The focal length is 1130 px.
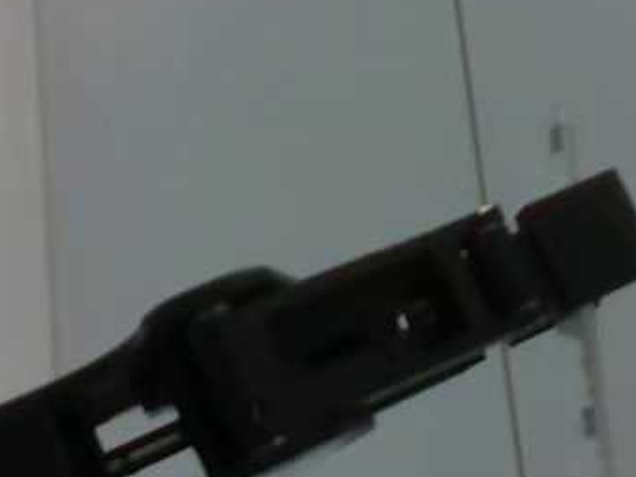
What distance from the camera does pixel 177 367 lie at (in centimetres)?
11.5

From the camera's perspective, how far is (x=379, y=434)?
1.980 feet

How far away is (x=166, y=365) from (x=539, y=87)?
1.492 ft

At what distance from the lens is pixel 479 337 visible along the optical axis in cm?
11.9

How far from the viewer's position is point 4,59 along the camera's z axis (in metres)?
0.860

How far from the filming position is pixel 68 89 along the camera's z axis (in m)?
0.848

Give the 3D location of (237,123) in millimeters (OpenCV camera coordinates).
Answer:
(-50, -71, 709)

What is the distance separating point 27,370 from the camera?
2.692 ft

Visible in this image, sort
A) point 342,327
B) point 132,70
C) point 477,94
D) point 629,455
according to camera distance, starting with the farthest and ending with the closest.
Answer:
point 132,70, point 477,94, point 629,455, point 342,327

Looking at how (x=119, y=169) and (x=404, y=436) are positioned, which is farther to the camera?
(x=119, y=169)

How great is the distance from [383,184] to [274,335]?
19.89 inches

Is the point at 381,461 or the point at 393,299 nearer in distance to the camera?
the point at 393,299

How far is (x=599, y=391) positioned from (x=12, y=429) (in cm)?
42.0

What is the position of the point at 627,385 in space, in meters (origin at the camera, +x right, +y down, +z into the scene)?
(0.138, 0.066, 0.499)

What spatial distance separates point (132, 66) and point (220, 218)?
14.7 centimetres

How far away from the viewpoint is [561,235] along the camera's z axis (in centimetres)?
12.8

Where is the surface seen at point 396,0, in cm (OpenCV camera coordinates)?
(4.3, -13.0, 62.0)

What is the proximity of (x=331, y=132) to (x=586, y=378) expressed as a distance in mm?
217

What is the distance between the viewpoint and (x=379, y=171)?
24.37 inches

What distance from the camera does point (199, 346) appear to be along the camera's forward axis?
0.369 ft

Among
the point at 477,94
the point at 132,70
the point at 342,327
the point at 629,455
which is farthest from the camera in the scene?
the point at 132,70

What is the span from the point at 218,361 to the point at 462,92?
48.4 cm

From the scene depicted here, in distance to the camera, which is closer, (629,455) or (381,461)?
(629,455)
